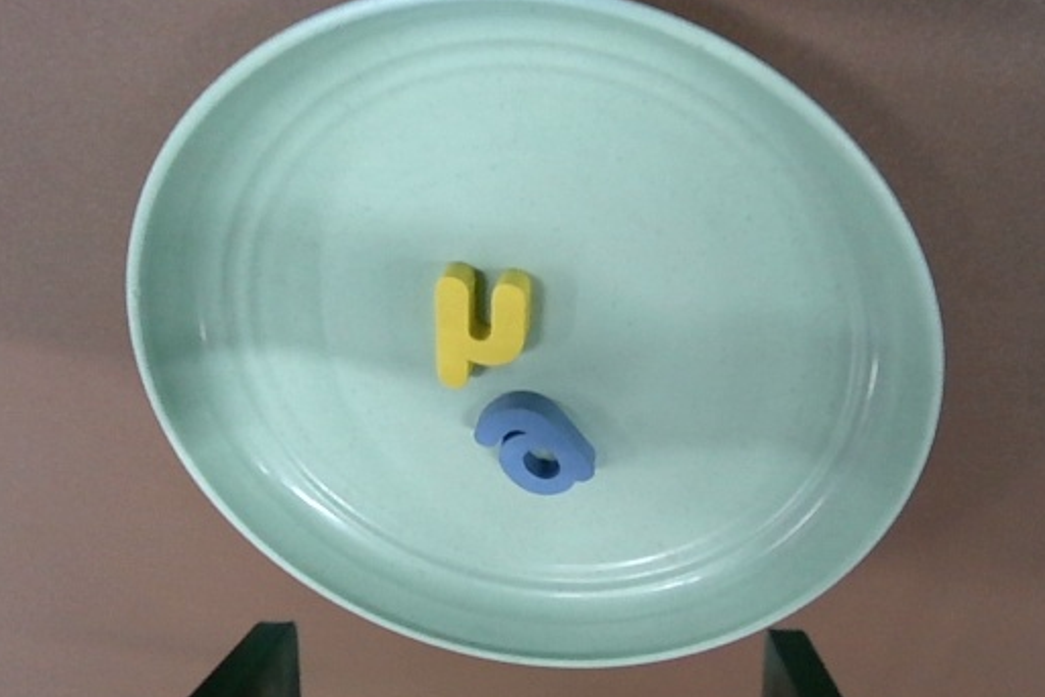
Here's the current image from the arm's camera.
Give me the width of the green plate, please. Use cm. About 19.1 cm.
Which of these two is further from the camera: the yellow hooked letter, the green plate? The yellow hooked letter.
